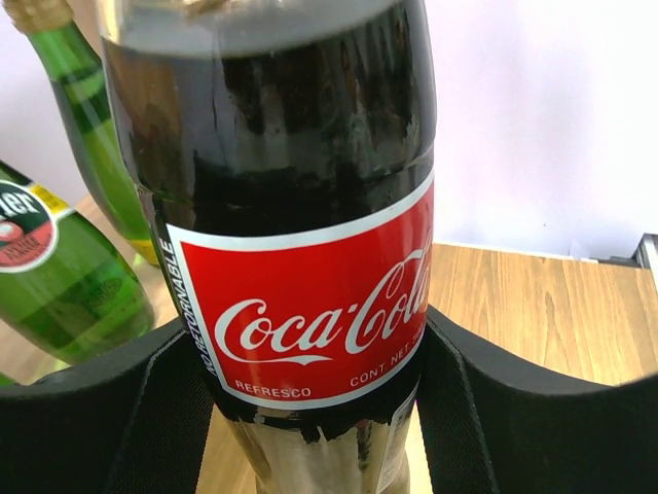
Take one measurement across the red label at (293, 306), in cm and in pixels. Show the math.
Physical size ≈ 5.1 cm
Edge pixels: (195, 326), (428, 281)
Size in pixels = √((428 - 195)² + (326 - 281)²) = 237 px
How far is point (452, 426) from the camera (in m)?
0.09
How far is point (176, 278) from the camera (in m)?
0.08
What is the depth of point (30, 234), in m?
0.19
